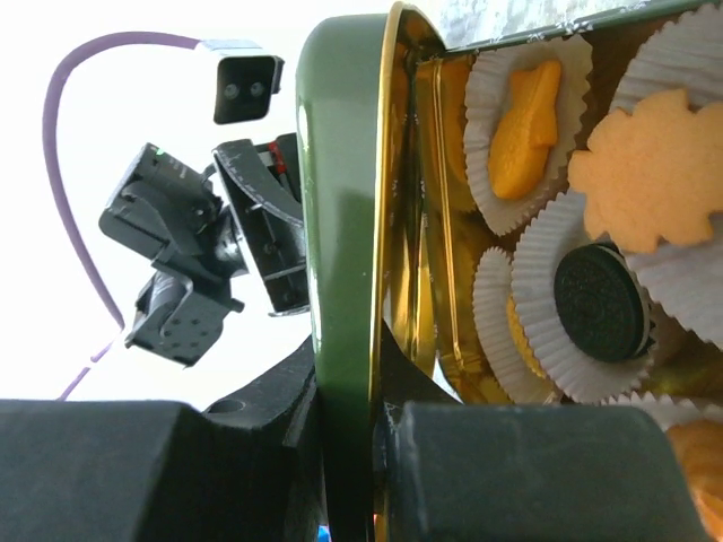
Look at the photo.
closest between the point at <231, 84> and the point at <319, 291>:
The point at <319, 291>
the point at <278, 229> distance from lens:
0.25 metres
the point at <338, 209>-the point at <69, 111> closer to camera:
The point at <338, 209>
